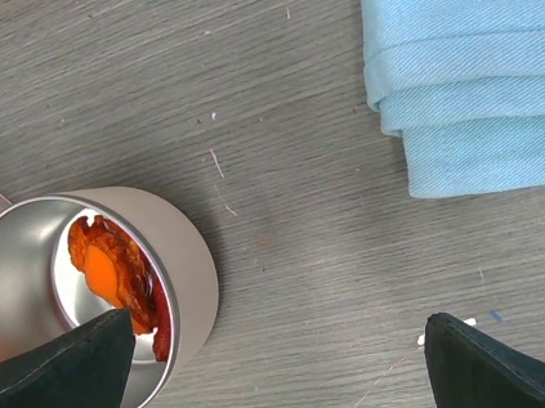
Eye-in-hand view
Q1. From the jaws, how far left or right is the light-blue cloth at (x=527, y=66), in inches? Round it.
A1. 4 inches to the right

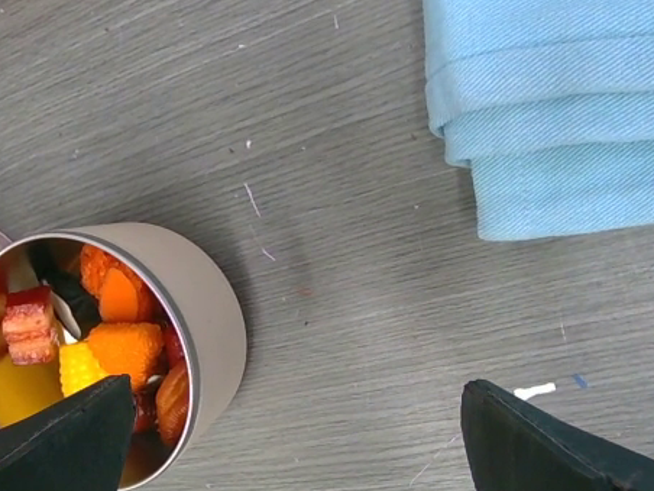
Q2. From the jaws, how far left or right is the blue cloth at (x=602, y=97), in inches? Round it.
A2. 4 inches to the right

